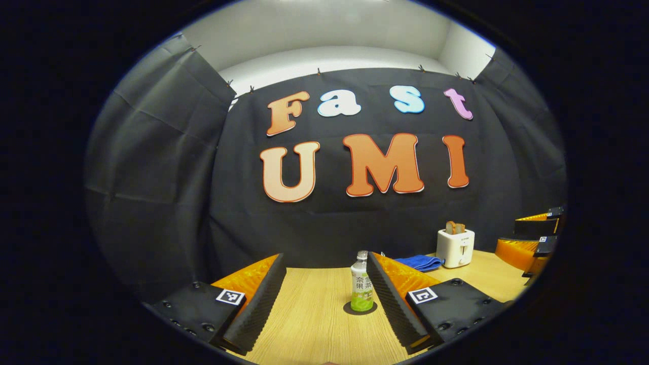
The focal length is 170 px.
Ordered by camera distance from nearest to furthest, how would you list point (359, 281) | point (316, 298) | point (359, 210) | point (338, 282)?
point (359, 281)
point (316, 298)
point (338, 282)
point (359, 210)

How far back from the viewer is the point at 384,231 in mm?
632

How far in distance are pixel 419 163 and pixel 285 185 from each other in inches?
24.28

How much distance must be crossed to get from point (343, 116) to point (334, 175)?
35.4 centimetres

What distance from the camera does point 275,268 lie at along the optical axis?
0.379 ft

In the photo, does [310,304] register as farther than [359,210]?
No

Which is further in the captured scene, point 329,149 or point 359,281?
point 329,149

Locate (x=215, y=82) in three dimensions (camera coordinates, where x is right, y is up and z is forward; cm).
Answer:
(-74.7, 79.6, 69.1)

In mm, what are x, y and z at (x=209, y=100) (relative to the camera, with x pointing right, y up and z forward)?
(-711, 600, 675)

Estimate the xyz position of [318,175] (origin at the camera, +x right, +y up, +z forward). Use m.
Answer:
(-0.026, 0.051, 0.689)

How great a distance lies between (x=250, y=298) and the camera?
2.65 inches

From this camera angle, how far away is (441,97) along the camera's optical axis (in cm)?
64.9

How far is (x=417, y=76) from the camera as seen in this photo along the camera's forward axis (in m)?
0.718

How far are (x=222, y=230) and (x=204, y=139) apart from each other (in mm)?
562

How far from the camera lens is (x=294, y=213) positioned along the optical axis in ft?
2.224

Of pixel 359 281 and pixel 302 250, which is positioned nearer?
pixel 359 281

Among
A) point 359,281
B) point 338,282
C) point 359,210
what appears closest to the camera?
point 359,281

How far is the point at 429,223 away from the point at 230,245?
3.218 feet

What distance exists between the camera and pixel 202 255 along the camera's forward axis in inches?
21.01

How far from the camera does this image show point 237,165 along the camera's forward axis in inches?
30.00

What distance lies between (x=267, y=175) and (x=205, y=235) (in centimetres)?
48.6

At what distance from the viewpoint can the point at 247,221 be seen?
700mm

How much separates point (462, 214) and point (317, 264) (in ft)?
2.453
